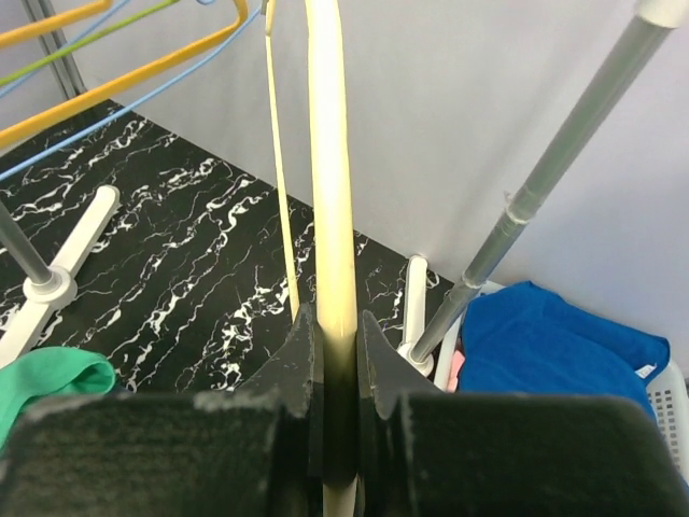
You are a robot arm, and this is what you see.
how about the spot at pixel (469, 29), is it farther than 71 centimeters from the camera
no
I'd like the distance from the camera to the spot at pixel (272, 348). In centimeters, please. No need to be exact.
61 centimeters
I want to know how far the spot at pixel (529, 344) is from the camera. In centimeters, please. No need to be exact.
58 centimeters
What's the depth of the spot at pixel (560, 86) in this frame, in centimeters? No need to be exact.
43 centimeters
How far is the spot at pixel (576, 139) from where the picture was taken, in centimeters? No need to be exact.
27 centimeters
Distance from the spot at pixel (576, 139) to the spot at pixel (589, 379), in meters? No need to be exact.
0.41 meters
